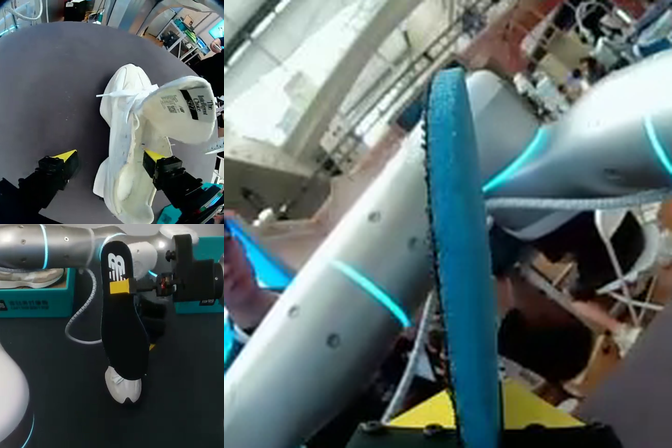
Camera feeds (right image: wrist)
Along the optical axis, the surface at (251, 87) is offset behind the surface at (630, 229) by 5.26 m.
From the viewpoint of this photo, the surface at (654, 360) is 0.76 m away.
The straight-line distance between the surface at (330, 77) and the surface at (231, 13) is 2.23 m.
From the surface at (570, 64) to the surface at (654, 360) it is 6.16 m.
